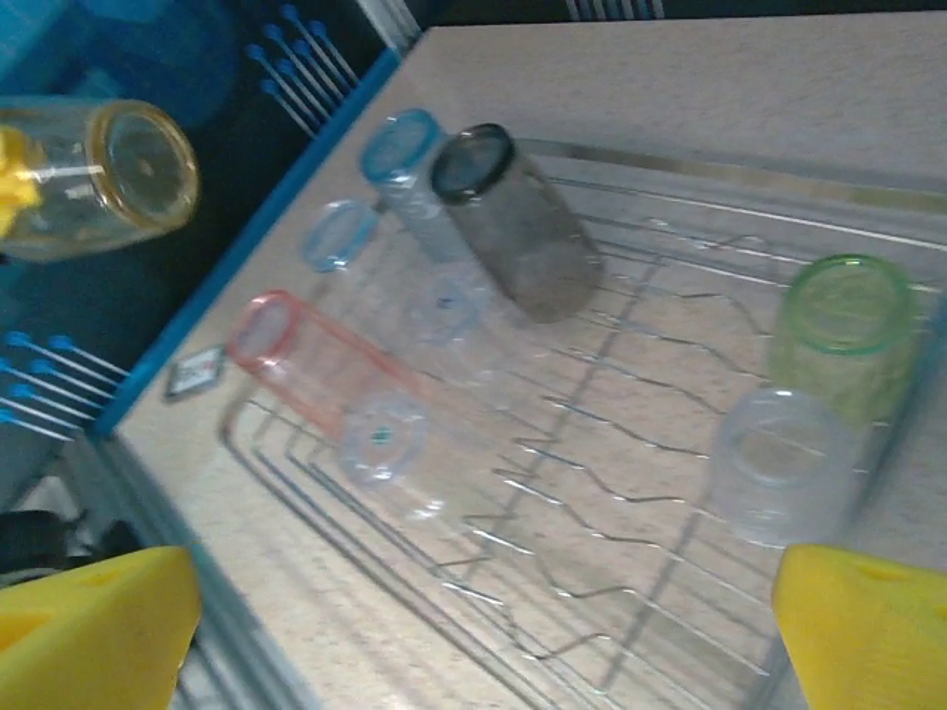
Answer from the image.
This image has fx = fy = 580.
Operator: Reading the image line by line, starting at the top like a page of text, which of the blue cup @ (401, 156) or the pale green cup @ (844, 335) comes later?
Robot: the pale green cup
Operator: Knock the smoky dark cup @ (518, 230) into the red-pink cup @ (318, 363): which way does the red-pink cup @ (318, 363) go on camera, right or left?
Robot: left
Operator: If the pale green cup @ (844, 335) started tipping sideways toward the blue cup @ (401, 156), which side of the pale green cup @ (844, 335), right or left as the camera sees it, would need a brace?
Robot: left
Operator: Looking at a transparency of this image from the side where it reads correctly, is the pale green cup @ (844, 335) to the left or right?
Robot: right
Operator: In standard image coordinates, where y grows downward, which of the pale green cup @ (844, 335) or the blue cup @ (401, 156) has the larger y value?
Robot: the pale green cup
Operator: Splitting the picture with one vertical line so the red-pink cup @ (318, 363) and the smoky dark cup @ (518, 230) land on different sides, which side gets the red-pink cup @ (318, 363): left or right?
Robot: left
